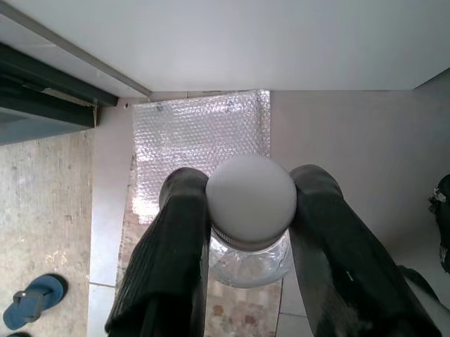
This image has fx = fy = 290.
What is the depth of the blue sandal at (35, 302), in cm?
87.0
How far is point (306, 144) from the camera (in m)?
0.614
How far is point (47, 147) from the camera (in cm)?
83.3
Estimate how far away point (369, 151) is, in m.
0.592
